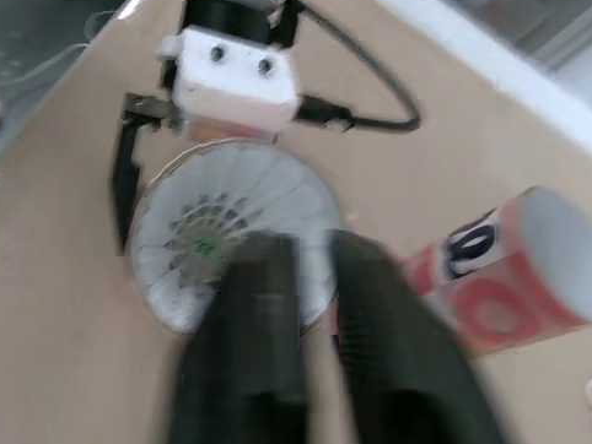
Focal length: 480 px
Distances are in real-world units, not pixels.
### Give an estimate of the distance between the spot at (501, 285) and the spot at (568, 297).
0.026m

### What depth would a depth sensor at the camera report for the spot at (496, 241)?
0.228m

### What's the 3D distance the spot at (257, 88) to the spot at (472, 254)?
0.131m

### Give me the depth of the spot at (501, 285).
0.227m

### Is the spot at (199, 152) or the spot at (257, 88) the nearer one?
the spot at (199, 152)

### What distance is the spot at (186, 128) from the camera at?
0.197m

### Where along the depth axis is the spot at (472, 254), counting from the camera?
0.239m

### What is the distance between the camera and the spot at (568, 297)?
0.215m

